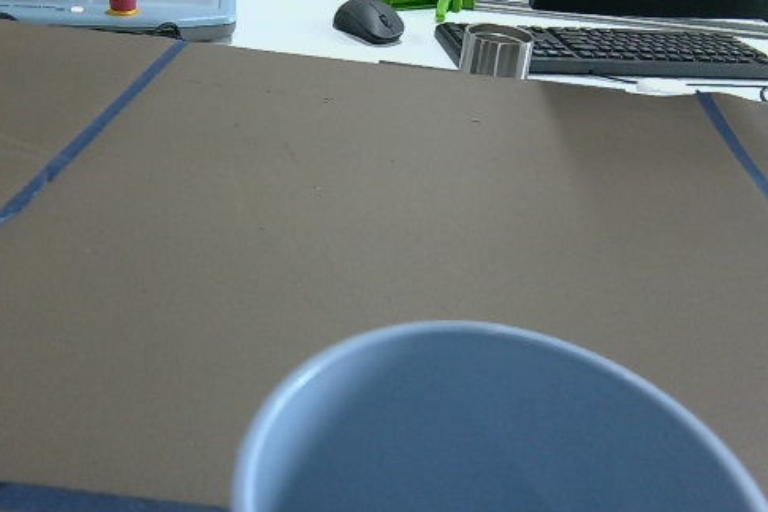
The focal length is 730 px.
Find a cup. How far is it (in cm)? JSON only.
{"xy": [498, 49], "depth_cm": 59.0}
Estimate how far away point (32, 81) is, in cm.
47.2
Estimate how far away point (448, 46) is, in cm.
90.9
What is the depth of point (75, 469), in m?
0.223
